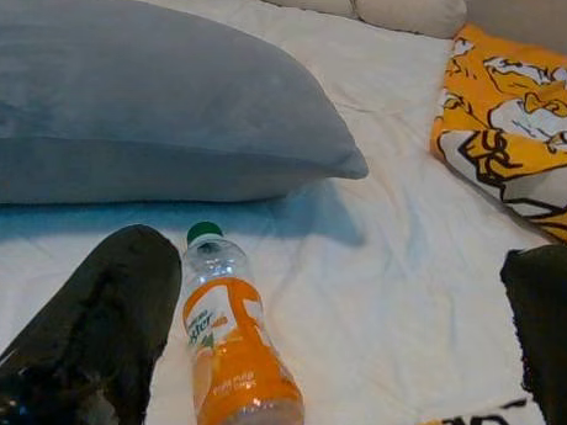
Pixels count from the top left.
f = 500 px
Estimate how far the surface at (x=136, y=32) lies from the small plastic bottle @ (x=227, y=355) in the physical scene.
24.9 centimetres.
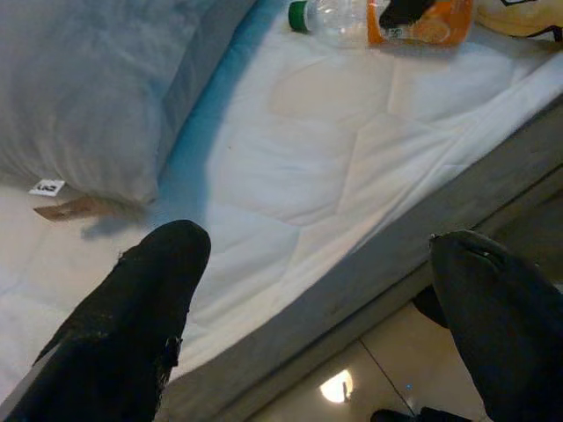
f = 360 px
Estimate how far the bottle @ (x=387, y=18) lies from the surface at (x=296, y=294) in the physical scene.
28.3 centimetres.
